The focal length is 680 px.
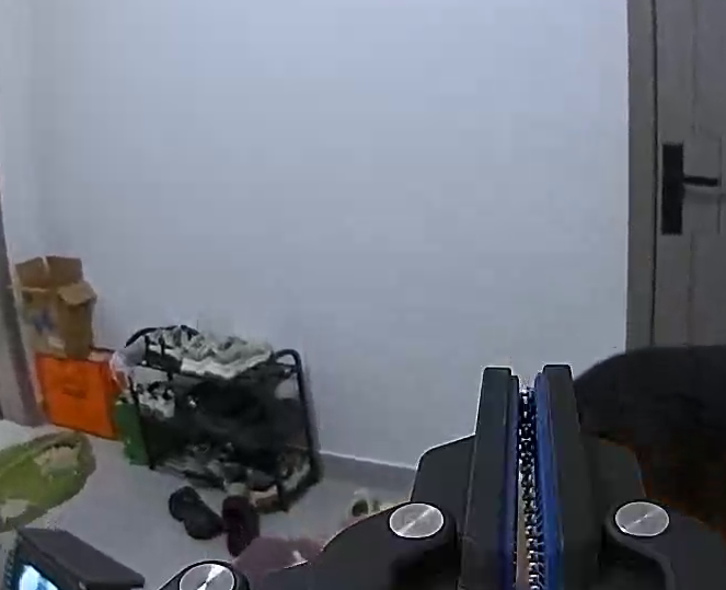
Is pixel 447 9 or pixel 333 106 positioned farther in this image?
pixel 333 106

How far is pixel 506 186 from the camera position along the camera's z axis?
1.78m

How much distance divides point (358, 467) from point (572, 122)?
4.361ft

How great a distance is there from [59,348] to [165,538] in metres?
1.03

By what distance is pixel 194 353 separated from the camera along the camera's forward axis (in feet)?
7.08

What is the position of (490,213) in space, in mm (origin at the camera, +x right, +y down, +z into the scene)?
(348, -223, 1825)

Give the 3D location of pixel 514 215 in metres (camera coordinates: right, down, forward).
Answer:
(0.410, -0.217, 1.796)

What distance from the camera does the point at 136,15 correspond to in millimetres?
2202

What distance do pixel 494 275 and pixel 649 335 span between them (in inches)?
18.34

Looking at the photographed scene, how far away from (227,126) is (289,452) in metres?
1.07

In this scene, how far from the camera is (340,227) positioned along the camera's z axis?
2.04 metres

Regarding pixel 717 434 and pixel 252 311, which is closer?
pixel 717 434

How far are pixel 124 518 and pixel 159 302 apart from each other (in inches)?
31.52

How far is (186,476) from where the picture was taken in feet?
7.63

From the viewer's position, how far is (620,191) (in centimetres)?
165.1

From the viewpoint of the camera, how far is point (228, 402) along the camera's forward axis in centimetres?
217.9

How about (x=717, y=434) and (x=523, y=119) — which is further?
(x=523, y=119)

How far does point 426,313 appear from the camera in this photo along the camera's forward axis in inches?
78.33

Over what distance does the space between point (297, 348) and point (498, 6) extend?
1.24 meters

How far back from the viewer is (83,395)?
2.65 meters

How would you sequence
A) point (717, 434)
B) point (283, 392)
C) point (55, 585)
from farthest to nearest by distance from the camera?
1. point (283, 392)
2. point (717, 434)
3. point (55, 585)

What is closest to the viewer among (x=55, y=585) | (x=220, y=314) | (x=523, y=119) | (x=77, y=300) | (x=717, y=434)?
(x=55, y=585)

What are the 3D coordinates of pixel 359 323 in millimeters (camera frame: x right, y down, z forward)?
(-11, 88, 2098)
